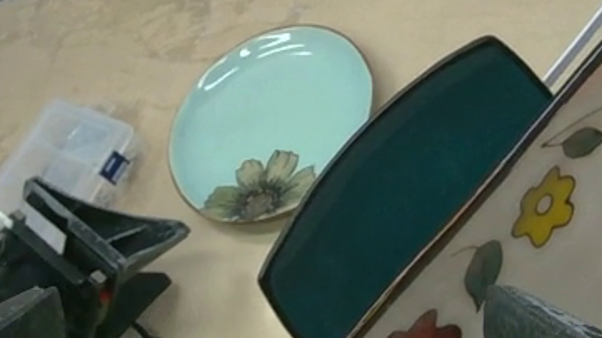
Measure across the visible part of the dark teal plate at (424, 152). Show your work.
Real size ≈ 17.3 cm
Opposite edges: (278, 316), (512, 53)
Size in pixels = √((512 - 278)² + (316 - 53)²) = 352 px
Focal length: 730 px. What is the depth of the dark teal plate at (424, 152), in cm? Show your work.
Depth = focal length · real size / size in pixels = 730 · 17.3 / 352 = 35.9 cm
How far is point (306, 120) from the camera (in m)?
0.619
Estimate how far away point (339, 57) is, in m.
0.626
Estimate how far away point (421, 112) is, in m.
0.351
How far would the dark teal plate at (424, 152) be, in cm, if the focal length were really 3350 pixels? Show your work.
Depth = focal length · real size / size in pixels = 3350 · 17.3 / 352 = 164.6 cm
